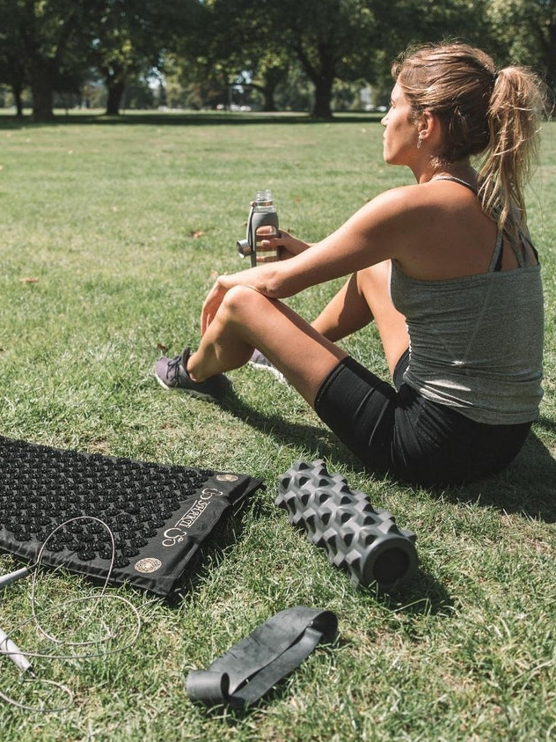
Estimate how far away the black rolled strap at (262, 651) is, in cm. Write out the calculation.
Edges: (194, 702), (330, 611)
Physical span ≈ 42.3 cm
Span in pixels = sqrt((330 - 194)^2 + (702 - 611)^2) = 164 px
Focal length ≈ 840 px
Distance from the camera = focal length * physical span / span in pixels = 840 * 42.3 / 164 = 216.7 cm
